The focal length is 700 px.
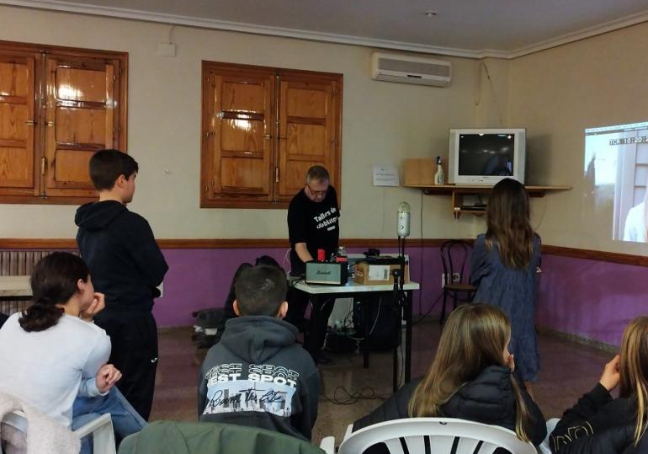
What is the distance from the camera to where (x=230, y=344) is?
195 cm

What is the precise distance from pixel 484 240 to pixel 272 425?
68.9 inches

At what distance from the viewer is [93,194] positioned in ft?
20.0

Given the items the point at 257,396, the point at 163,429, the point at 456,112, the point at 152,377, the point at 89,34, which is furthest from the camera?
the point at 456,112

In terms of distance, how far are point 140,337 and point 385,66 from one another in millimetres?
4510

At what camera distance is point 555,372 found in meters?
5.07

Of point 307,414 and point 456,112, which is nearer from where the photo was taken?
point 307,414

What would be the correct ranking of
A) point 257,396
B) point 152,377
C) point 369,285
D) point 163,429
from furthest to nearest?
point 369,285 → point 152,377 → point 257,396 → point 163,429

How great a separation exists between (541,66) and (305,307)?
11.1 ft

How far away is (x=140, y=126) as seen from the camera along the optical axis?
245 inches

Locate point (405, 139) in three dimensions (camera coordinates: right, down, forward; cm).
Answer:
(82, -88, 703)

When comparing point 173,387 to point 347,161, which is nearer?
point 173,387

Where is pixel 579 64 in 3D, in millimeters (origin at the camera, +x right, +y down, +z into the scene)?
(2292, -1460, 6160)

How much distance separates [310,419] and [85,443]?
0.77 m

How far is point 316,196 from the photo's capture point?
16.6ft

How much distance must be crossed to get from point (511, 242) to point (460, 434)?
5.12 feet

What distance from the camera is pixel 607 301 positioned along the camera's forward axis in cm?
585

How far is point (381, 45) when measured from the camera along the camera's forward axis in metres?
6.81

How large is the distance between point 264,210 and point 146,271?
3.69m

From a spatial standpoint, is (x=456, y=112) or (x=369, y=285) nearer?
(x=369, y=285)

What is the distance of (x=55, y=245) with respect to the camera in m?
6.04

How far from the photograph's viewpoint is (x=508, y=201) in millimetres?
3179

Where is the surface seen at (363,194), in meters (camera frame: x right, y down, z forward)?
(0.40, -0.31, 6.91)
